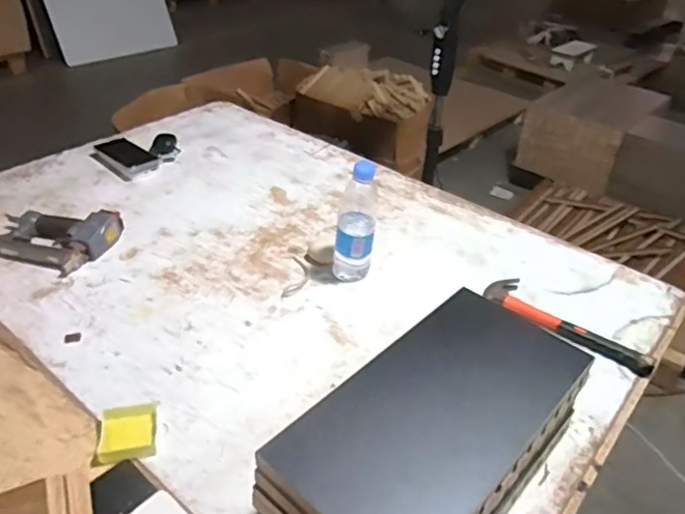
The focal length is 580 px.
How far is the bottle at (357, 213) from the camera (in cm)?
92.9
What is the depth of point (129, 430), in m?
0.71
